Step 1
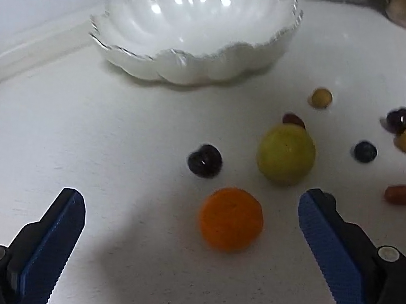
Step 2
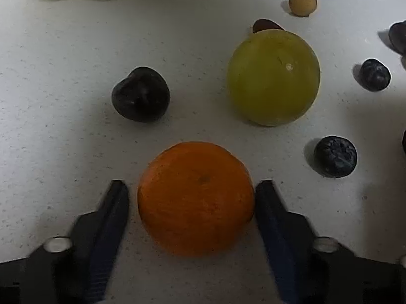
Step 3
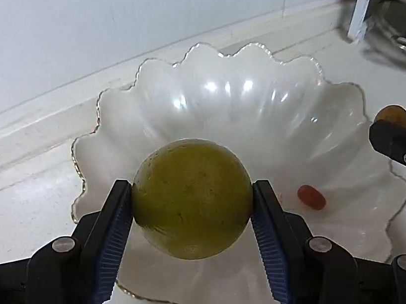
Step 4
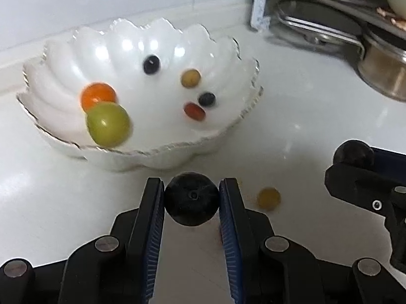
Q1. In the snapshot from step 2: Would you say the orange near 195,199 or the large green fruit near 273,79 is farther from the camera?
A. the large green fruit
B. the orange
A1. A

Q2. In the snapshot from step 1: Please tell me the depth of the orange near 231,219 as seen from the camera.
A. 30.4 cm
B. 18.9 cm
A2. B

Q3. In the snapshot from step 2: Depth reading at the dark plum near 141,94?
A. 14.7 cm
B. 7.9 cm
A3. A

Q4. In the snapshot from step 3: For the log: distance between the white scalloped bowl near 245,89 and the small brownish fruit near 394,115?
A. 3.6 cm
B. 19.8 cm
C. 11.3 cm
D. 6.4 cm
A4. B

